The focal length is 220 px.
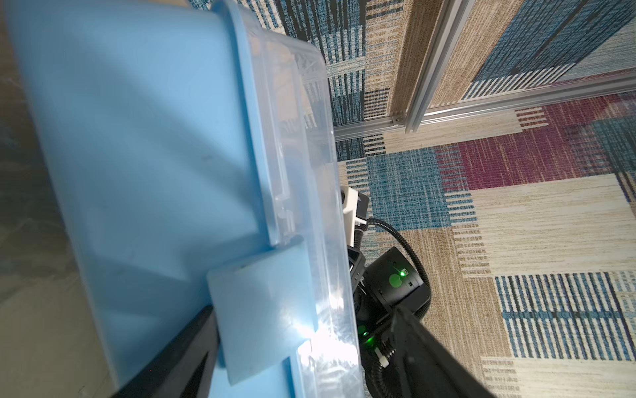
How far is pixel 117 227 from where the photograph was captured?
74 mm

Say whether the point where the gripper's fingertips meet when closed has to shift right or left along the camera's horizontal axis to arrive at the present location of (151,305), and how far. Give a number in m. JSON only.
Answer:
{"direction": "left", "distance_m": 0.053}

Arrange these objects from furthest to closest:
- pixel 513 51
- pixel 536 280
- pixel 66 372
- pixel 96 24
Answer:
pixel 536 280 > pixel 513 51 > pixel 66 372 > pixel 96 24

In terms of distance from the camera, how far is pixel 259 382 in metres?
0.094

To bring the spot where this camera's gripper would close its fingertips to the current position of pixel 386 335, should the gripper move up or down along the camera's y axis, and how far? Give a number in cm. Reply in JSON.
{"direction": "down", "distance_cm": 10.9}

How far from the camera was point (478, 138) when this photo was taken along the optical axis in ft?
2.023

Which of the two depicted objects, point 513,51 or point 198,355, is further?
point 513,51

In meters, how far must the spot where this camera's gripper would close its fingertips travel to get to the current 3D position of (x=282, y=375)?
0.028

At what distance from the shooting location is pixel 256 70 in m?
0.096

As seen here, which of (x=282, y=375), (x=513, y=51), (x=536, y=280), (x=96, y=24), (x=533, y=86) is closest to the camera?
(x=96, y=24)

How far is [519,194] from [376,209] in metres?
0.349

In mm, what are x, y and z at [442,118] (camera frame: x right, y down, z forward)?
(395, -199, 642)

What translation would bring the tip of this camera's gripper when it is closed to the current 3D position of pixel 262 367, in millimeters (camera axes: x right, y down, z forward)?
(-17, 15, -4)

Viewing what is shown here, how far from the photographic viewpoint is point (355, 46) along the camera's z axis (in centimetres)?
44.9

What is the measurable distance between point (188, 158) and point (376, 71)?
0.536 m

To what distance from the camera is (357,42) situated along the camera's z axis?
17.35 inches

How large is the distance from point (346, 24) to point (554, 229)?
25.44 inches

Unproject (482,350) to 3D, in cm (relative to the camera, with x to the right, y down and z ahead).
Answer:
(40.7, 34.1, 51.1)

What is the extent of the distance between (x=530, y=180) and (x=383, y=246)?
1.303 ft

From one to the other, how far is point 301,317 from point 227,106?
90mm

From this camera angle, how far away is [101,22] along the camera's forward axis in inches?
2.83

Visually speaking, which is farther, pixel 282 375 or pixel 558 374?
pixel 558 374

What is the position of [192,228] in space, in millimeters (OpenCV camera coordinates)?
(-43, 13, 84)

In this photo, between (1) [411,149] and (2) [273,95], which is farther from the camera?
(1) [411,149]

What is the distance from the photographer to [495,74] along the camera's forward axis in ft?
1.717

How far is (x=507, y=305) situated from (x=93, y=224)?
739 mm

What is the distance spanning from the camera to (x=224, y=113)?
0.090m
